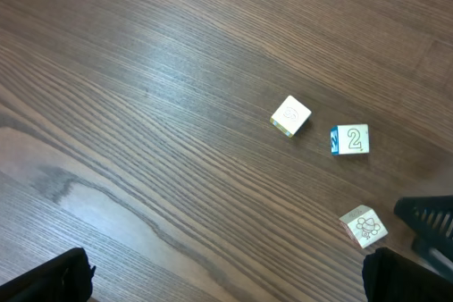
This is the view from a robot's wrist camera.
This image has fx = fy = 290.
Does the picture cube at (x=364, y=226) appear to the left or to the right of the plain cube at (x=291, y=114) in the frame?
Right
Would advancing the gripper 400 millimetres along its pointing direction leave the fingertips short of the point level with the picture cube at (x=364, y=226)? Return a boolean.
False
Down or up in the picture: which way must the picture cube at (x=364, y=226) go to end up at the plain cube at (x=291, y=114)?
Up
